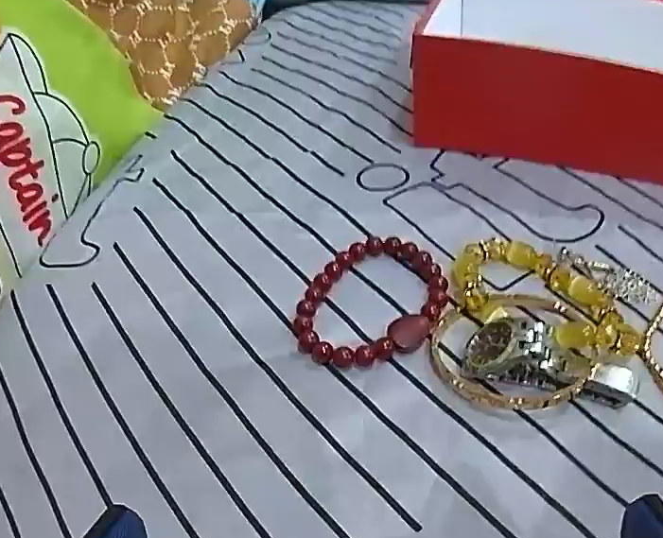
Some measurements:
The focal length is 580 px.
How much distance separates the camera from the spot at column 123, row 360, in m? 0.218m.
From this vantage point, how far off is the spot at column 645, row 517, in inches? 3.7in.
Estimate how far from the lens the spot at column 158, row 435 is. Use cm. 19.3cm.
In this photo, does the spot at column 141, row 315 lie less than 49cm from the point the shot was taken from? Yes.
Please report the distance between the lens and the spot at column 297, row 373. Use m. 0.209m.
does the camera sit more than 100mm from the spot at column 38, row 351 Yes.
